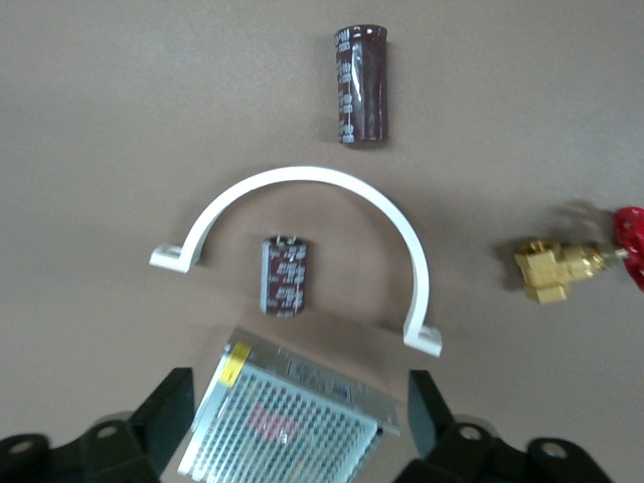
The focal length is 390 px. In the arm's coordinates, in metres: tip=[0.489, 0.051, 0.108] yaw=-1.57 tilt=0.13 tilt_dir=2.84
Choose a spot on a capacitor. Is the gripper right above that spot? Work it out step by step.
Capacitor: pixel (283, 252)
Where the gripper would land: (316, 299)
Offset right in the image ≈ -0.018 m
Offset up in the image ≈ 0.041 m
Image right, in the arm's axes = (cos(yaw), sin(yaw)) = (cos(-1.57), sin(-1.57)) = (0.001, -1.000)
Image up, in the arm's axes = (-sin(yaw), cos(yaw)) = (1.000, 0.001)
Move = offset right · image right + offset up · image up = -0.018 · (0.001, -1.000) + 0.041 · (1.000, 0.001) = (0.041, 0.018) m
Goal = tip + move = (0.489, 0.051) + (0.041, 0.018) = (0.530, 0.069) m
Length of the move = √(0.041² + 0.018²) = 0.045 m
Lined up (within 0.02 m)? 0.045 ≥ 0.02, so no
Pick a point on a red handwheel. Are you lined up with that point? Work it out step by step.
Red handwheel: pixel (629, 218)
Where the gripper would land: (316, 299)
Offset right in the image ≈ 0.184 m
Offset up in the image ≈ 0.059 m
Image right, in the arm's axes = (cos(yaw), sin(yaw)) = (cos(-1.57), sin(-1.57)) = (0.001, -1.000)
Image up, in the arm's axes = (-sin(yaw), cos(yaw)) = (1.000, 0.001)
Move = offset right · image right + offset up · image up = 0.184 · (0.001, -1.000) + 0.059 · (1.000, 0.001) = (0.059, -0.184) m
Goal = tip + move = (0.489, 0.051) + (0.059, -0.184) = (0.548, -0.133) m
Length of the move = √(0.059² + (-0.184)²) = 0.193 m
Lined up (within 0.02 m)? 0.193 ≥ 0.02, so no
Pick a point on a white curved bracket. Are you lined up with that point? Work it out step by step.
White curved bracket: pixel (171, 257)
Where the gripper would land: (316, 299)
Offset right in the image ≈ -0.090 m
Offset up in the image ≈ 0.038 m
Image right, in the arm's axes = (cos(yaw), sin(yaw)) = (cos(-1.57), sin(-1.57)) = (0.001, -1.000)
Image up, in the arm's axes = (-sin(yaw), cos(yaw)) = (1.000, 0.001)
Move = offset right · image right + offset up · image up = -0.090 · (0.001, -1.000) + 0.038 · (1.000, 0.001) = (0.038, 0.090) m
Goal = tip + move = (0.489, 0.051) + (0.038, 0.090) = (0.527, 0.141) m
Length of the move = √(0.038² + 0.090²) = 0.098 m
Lined up (within 0.02 m)? 0.098 ≥ 0.02, so no
